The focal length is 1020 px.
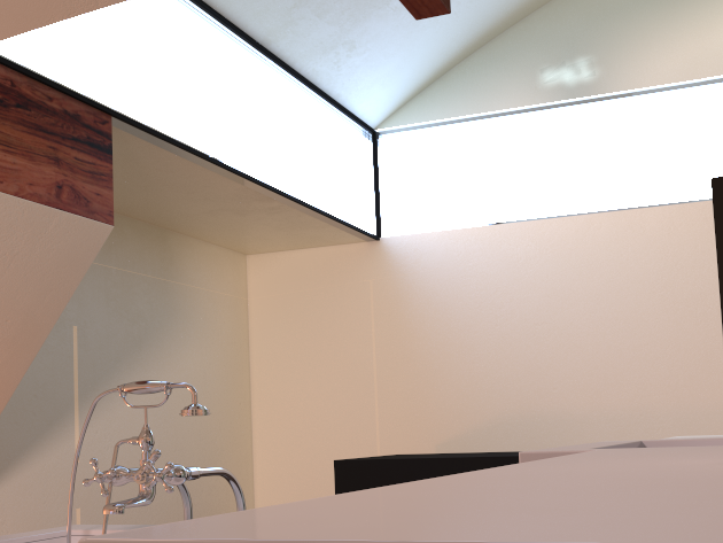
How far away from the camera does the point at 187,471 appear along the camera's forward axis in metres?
2.30

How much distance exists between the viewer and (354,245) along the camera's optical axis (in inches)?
218

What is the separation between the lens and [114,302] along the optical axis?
451 centimetres

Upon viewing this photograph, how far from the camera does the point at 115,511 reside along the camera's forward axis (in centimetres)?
215

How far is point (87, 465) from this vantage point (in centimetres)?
420

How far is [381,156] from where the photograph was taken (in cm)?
563

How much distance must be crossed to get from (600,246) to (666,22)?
1.14 metres

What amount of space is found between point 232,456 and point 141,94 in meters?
2.42

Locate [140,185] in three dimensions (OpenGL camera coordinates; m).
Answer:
(-0.90, 0.35, -4.15)

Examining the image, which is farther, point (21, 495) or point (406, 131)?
point (406, 131)

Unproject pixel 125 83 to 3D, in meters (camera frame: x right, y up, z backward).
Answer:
(-0.79, 0.63, -3.46)

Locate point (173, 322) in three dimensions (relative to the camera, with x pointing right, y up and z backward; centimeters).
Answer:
(-92, -25, -496)

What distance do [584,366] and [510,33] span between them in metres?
1.79

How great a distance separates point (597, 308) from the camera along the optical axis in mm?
5018

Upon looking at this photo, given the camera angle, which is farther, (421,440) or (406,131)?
(406,131)

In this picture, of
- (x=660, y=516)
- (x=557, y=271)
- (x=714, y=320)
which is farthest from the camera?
(x=557, y=271)

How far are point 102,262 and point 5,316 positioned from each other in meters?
1.48

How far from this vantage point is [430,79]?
551 centimetres

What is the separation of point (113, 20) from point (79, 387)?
5.12 feet

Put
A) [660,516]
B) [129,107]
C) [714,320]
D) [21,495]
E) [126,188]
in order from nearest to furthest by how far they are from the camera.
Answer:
1. [660,516]
2. [129,107]
3. [21,495]
4. [126,188]
5. [714,320]

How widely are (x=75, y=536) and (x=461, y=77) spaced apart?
3656 mm

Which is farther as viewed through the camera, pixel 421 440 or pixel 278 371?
pixel 278 371

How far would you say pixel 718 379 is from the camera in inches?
188
